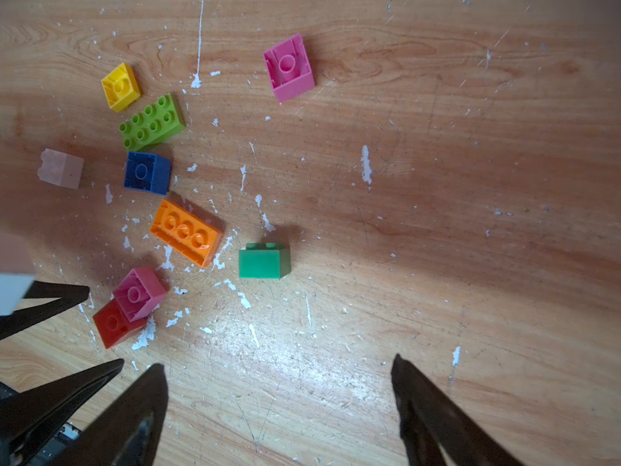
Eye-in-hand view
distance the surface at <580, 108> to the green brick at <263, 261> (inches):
8.9
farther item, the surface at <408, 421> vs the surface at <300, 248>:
surface at <300, 248>
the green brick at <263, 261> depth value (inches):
7.3
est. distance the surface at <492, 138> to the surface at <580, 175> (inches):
2.1
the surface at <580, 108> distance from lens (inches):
7.3
